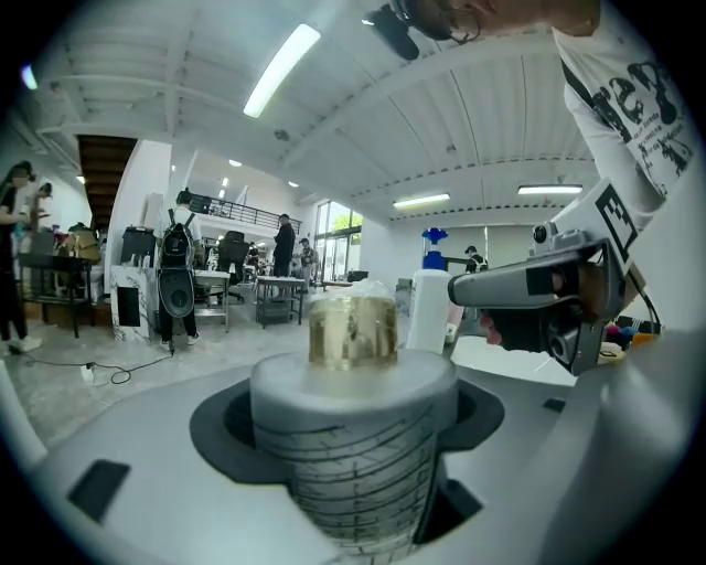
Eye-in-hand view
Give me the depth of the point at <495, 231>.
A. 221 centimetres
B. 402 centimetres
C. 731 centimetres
B. 402 centimetres
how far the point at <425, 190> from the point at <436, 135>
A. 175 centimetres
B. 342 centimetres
A. 175 centimetres
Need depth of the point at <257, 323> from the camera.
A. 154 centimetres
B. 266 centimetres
B. 266 centimetres
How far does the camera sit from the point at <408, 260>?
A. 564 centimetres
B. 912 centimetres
A. 564 centimetres
